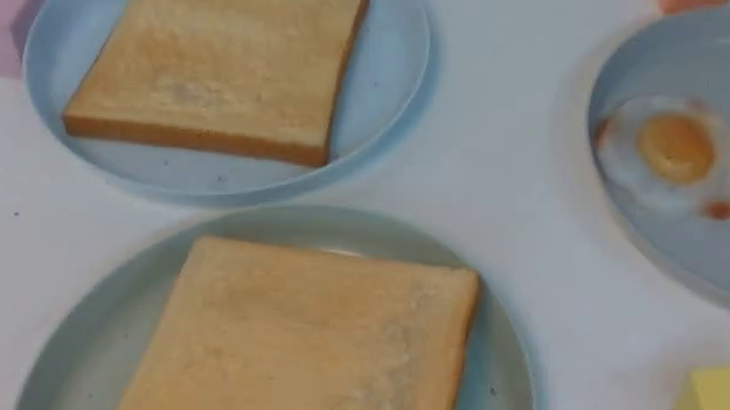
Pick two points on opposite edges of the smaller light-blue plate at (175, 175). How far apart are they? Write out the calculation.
Physical span ≈ 18.8 cm
Opposite edges: (25, 62), (431, 62)
Span in the image = 431 − 25 = 406 px
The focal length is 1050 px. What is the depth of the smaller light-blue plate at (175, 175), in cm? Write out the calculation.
Distance = focal length × physical span / span in the image = 1050 × 18.8 / 406 = 48.6 cm
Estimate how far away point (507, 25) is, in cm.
56.9
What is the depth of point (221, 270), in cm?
39.8
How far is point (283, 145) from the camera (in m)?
0.469
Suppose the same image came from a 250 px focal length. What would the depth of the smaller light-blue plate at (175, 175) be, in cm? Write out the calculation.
Distance = focal length × physical span / span in the image = 250 × 18.8 / 406 = 11.6 cm
